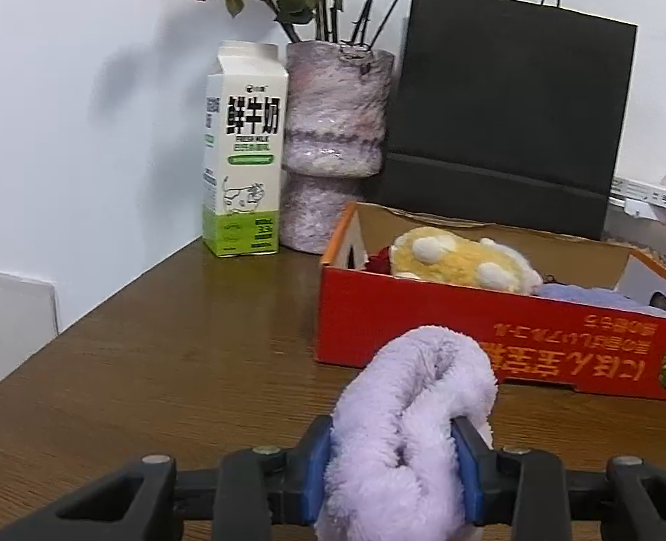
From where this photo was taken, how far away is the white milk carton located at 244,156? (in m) I'd say 0.520m.
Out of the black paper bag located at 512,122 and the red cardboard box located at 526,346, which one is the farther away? I think the black paper bag.
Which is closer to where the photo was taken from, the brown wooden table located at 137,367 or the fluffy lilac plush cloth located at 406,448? Closer: the fluffy lilac plush cloth
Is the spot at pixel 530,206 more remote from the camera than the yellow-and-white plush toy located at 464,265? yes
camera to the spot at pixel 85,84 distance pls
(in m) Depth: 0.693m.
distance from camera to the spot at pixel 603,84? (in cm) It's roughly 46.2cm from the lens.
